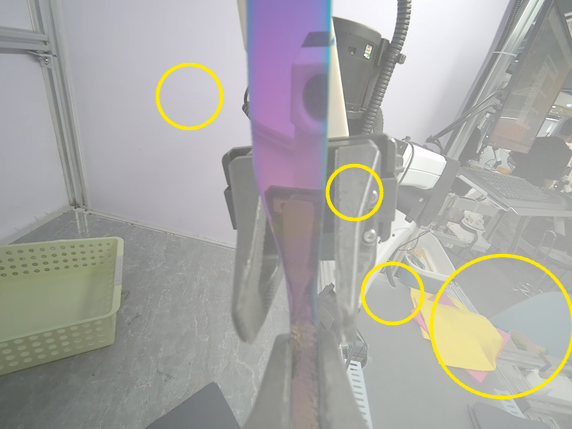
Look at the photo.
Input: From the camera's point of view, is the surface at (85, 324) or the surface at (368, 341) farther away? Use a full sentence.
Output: Comparing how far the surface at (368, 341) and the surface at (85, 324) are from the camera, the farther is the surface at (368, 341).
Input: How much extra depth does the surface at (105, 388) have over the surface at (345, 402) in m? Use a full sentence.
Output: Subtracting the depth of the surface at (345, 402) from that of the surface at (105, 388) gives 0.344 m.
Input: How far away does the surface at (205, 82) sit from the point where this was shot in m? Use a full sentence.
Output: Looking through the camera, the surface at (205, 82) is about 0.606 m away.
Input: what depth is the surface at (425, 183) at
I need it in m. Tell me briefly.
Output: The surface at (425, 183) is at a depth of 0.383 m.
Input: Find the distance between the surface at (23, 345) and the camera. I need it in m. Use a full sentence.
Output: The z-distance from the camera to the surface at (23, 345) is 0.378 m.
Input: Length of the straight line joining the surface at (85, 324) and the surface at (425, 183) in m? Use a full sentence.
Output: As the crow flies, the surface at (85, 324) to the surface at (425, 183) is 0.586 m.
